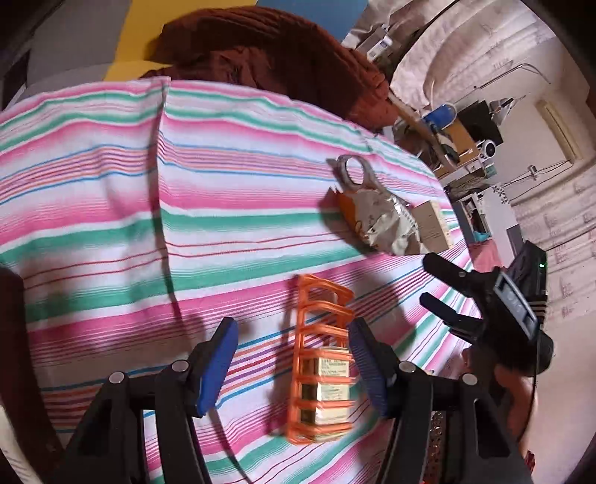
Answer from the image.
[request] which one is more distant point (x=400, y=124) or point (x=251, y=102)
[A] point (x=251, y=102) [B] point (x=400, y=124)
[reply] B
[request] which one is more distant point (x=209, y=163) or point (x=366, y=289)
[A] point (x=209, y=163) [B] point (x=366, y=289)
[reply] B
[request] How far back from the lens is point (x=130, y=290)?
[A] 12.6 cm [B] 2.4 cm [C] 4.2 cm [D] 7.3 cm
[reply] A
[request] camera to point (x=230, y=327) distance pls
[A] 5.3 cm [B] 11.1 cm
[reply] B
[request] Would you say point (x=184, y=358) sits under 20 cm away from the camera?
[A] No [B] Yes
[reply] B
